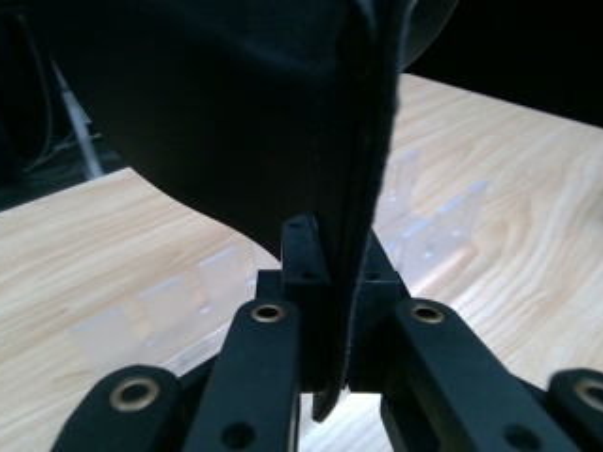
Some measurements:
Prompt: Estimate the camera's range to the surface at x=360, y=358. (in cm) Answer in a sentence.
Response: The distance between the lens and the surface at x=360, y=358 is 8.6 centimeters.

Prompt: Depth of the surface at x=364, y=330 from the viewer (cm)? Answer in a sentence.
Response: From the lens, the surface at x=364, y=330 is about 8.4 centimeters away.

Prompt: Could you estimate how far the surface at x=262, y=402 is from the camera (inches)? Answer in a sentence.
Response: The camera sees the surface at x=262, y=402 at a depth of 2.1 inches.

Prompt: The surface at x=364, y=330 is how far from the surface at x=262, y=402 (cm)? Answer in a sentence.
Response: The segment joining the surface at x=262, y=402 and the surface at x=364, y=330 has a length of 3.4 centimeters.

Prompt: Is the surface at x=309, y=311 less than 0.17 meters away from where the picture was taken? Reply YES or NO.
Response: YES.

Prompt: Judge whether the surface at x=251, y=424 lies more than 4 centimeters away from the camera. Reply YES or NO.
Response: YES.

